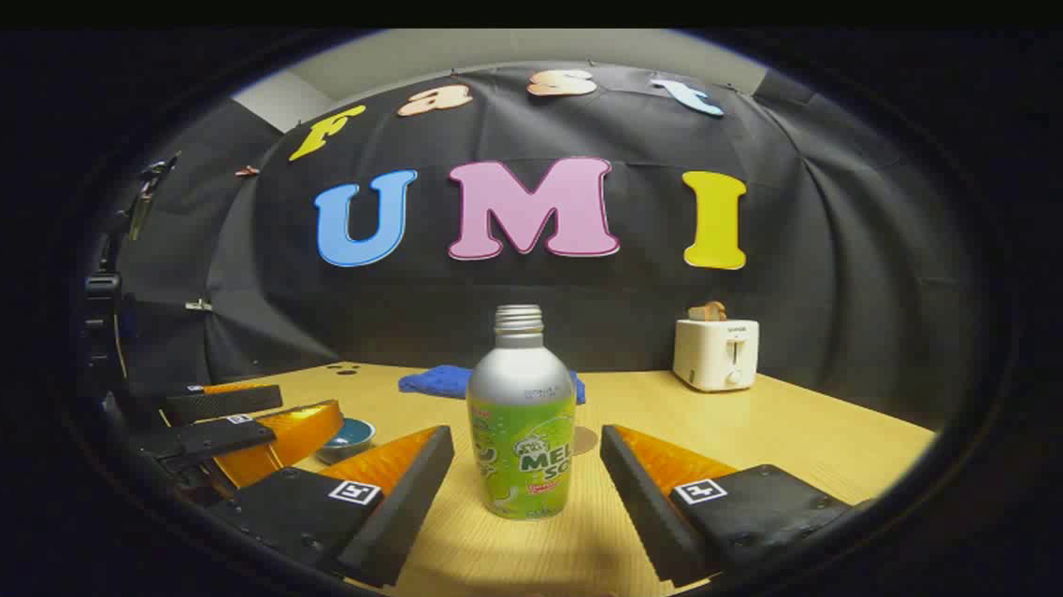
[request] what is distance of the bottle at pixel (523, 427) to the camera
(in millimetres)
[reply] 171 mm.
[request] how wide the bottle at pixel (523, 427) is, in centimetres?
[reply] That'd be about 7 cm.
